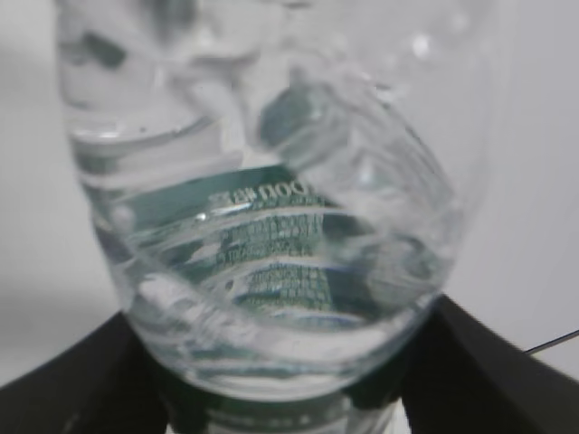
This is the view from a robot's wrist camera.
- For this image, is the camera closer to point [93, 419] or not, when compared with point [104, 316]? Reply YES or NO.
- YES
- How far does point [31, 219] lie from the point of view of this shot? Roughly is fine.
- 18 centimeters
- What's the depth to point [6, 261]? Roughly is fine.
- 16 centimeters
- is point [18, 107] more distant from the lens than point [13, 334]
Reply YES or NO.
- YES
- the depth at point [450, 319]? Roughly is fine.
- 9 centimeters
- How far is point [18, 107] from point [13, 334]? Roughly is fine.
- 11 centimeters
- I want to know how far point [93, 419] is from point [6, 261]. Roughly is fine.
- 13 centimeters
